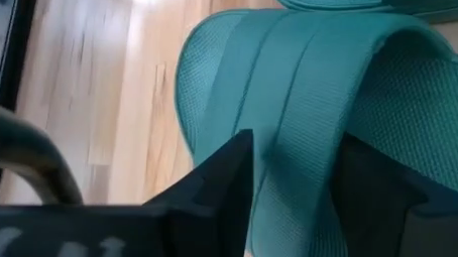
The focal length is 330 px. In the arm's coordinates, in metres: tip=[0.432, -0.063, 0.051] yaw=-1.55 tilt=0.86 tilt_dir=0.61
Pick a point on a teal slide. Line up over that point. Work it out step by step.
Teal slide: pixel (340, 95)
Where the gripper would land: (291, 143)
Gap right in the image ≈ 0.023 m
Gap up in the image ≈ 0.010 m
Image right, in the arm's axes = (cos(yaw), sin(yaw)) = (cos(-1.55), sin(-1.55)) = (0.021, -1.000)
Image up, in the arm's axes = (-sin(yaw), cos(yaw)) = (1.000, 0.021)
Move = gap right × image right + gap up × image up = 0.023 × (0.021, -1.000) + 0.010 × (1.000, 0.021) = (0.010, -0.023) m
New position = tip + move = (0.432, -0.063) + (0.010, -0.023) = (0.442, -0.086) m
Length of the move = √(0.010² + (-0.023)²) = 0.025 m
Lined up before moving (within 0.02 m)? 0.025 ≥ 0.02, so no
